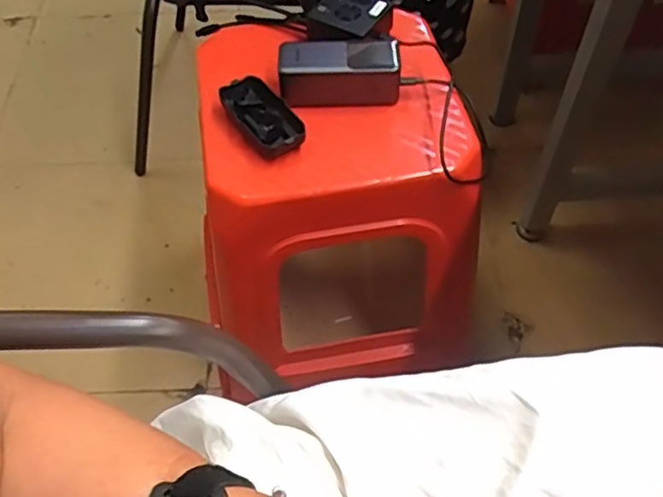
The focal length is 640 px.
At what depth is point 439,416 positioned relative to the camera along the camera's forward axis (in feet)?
1.292

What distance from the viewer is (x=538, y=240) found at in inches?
47.76

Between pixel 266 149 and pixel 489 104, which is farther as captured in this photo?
pixel 489 104

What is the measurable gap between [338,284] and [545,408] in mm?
820

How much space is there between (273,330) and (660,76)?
111.1cm

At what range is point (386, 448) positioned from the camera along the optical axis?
1.293 ft

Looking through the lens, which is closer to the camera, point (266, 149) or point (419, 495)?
point (419, 495)

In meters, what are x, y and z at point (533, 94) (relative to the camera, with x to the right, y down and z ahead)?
(0.443, -0.338, 1.413)

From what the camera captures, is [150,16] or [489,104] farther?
[489,104]

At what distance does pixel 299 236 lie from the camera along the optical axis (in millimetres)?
696

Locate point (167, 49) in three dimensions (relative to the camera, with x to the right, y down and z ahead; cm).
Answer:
(-45.7, -55.4, 179.0)

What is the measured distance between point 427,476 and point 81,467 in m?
0.186

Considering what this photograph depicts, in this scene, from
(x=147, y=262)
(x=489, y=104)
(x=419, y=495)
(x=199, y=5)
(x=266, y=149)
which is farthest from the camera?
(x=489, y=104)

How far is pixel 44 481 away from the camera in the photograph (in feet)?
0.961

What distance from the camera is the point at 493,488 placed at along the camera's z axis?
351 millimetres

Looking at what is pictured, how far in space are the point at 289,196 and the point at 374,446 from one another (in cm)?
32.0

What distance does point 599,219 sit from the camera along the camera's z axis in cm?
122.2

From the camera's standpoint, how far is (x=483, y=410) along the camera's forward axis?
15.05 inches

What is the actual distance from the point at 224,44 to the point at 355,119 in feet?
0.752

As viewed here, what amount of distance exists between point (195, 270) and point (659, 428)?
101.0cm

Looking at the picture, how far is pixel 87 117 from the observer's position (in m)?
1.454

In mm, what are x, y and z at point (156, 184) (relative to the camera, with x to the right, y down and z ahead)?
(-370, -135, 1366)

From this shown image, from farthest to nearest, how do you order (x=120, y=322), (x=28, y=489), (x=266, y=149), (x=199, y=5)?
1. (x=199, y=5)
2. (x=266, y=149)
3. (x=120, y=322)
4. (x=28, y=489)
